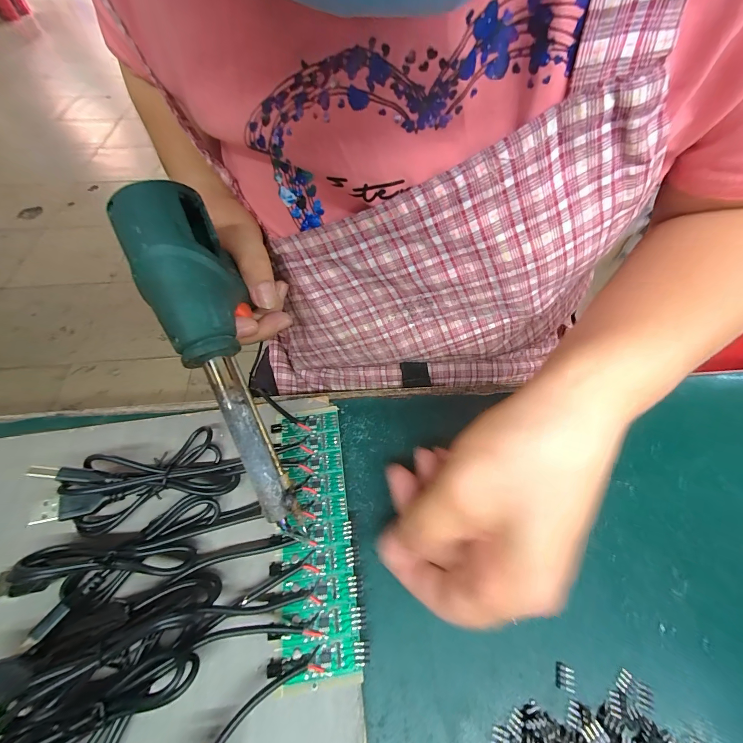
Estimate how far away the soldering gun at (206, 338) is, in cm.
16.5
